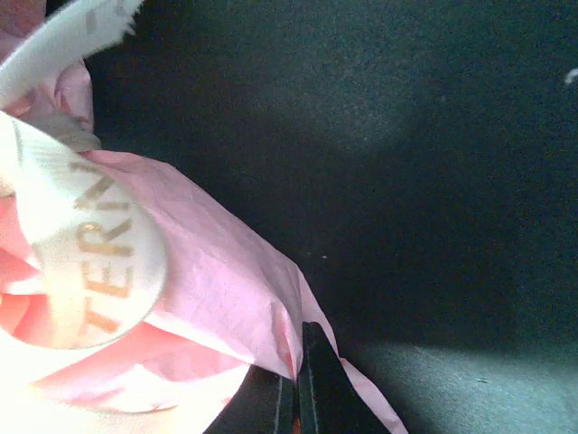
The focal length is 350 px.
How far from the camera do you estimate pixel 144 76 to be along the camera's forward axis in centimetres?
10.5

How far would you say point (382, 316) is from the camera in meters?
0.09

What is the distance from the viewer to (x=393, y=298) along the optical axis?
89 millimetres

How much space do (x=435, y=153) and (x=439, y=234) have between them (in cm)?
1.8

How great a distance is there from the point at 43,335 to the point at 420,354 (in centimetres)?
9.2

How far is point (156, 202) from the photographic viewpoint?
3.26 inches

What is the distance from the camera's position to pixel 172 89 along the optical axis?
0.331 feet

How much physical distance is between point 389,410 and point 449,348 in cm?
3.3

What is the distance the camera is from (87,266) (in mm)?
78

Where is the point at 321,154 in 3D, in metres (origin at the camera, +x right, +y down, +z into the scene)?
(0.009, -0.015, 0.082)

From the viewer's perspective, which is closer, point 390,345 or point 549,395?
point 549,395

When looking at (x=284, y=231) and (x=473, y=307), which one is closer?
(x=473, y=307)

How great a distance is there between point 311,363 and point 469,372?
0.04 meters

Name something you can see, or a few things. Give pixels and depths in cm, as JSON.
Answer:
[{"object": "lettered ribbon", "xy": [90, 262], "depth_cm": 7.8}]

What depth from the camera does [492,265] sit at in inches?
2.78

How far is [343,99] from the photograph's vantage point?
74 mm

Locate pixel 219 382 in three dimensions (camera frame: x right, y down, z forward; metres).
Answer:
(-0.017, 0.043, 0.092)
